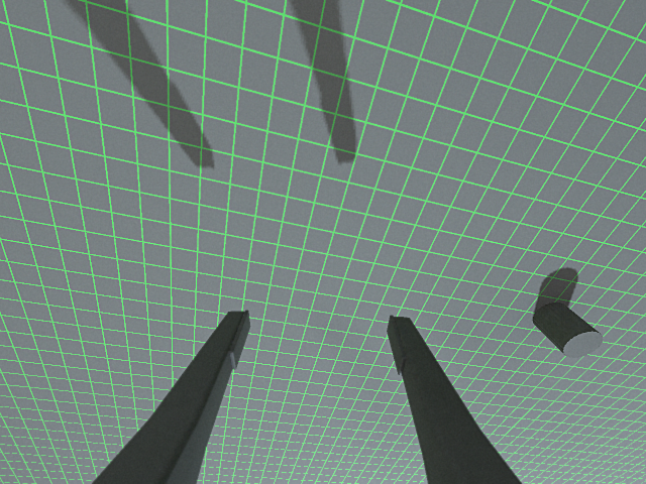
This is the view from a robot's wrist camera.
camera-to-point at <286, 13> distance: 10.5 centimetres.
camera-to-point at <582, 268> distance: 16.8 centimetres.
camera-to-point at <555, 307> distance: 17.7 centimetres.
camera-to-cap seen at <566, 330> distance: 16.4 centimetres.
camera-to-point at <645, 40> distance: 11.4 centimetres.
